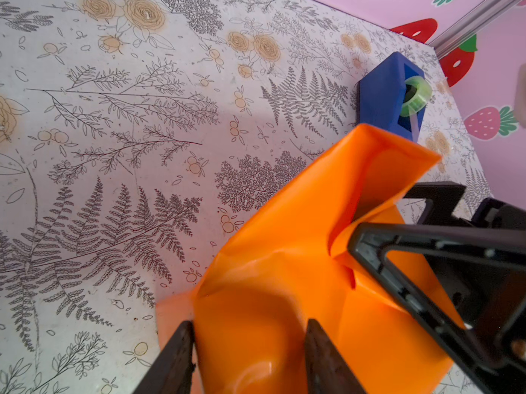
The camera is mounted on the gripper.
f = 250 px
**gripper to the tape roll at pixel (414, 98): go left or go right? Answer in a sentence.**
To reach the tape roll at pixel (414, 98), the hand has to go right.

**Estimate depth: the tape roll at pixel (414, 98). Answer in a sentence.**
Seen from the camera, the tape roll at pixel (414, 98) lies at a depth of 0.314 m.

